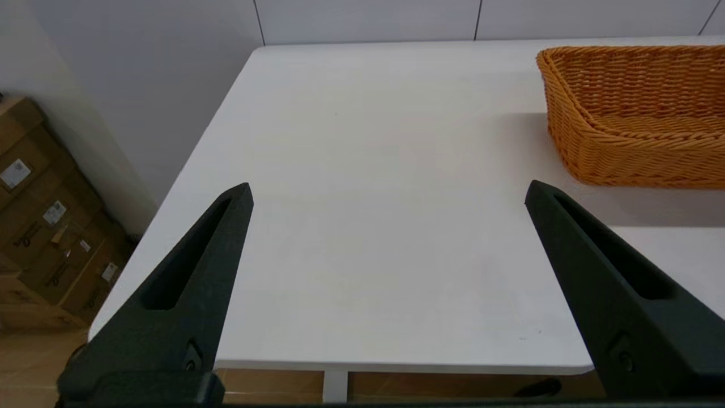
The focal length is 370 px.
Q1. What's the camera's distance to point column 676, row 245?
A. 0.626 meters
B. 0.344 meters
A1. B.

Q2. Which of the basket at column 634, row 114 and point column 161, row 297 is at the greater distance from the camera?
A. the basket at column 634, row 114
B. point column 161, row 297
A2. A.

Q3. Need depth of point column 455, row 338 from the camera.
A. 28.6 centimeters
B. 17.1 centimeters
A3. A.

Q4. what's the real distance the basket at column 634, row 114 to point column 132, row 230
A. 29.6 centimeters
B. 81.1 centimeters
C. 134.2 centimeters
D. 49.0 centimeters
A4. C.

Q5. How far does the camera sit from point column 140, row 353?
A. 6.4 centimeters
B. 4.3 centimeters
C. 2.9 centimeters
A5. A.

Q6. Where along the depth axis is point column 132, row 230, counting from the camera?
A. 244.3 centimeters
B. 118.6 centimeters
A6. B.

